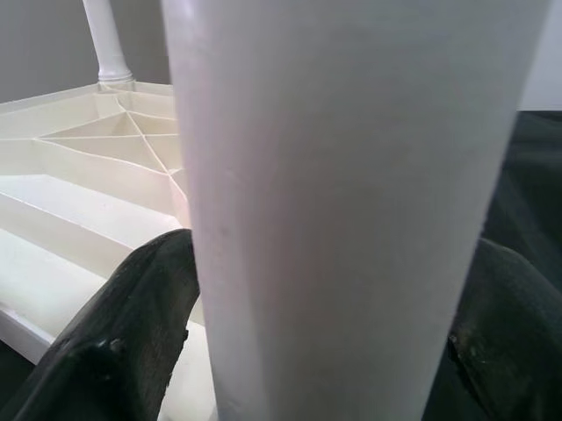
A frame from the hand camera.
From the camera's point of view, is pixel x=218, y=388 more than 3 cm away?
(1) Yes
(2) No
1
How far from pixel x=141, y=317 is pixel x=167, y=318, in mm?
7 mm
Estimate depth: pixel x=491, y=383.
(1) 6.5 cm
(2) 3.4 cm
1
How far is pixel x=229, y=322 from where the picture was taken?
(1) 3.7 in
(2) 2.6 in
2
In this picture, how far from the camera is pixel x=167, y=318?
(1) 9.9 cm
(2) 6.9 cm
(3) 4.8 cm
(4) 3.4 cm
2
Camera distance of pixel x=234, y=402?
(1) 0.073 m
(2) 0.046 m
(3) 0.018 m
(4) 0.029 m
1
